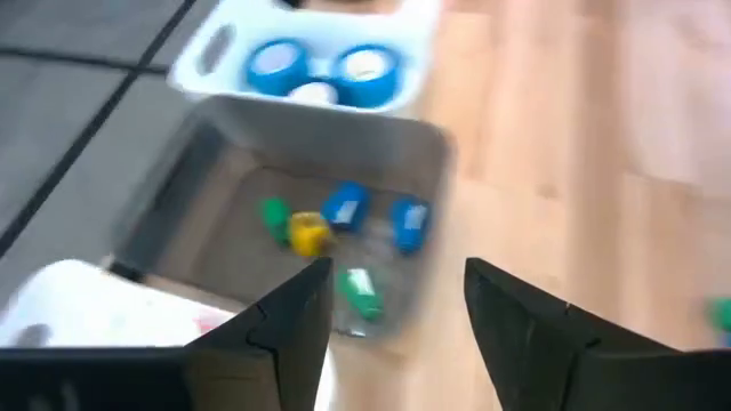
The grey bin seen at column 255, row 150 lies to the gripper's left.
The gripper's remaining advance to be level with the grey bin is 24.1 cm.
